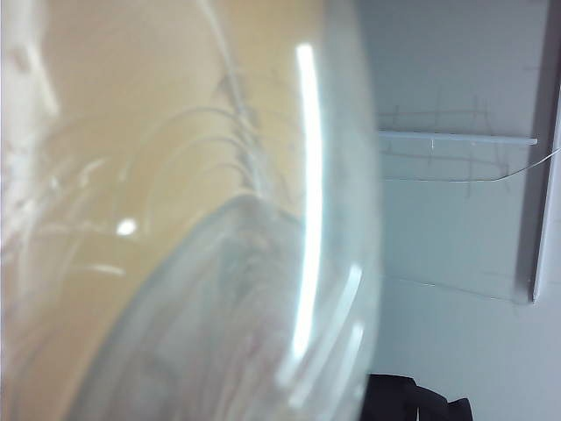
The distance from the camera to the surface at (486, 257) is 1.65 m.
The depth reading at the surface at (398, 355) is 1.76 m.
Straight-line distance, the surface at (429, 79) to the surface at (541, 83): 0.42 m.
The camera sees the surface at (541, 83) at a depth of 1.58 m.
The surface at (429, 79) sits 1.71 m from the camera.
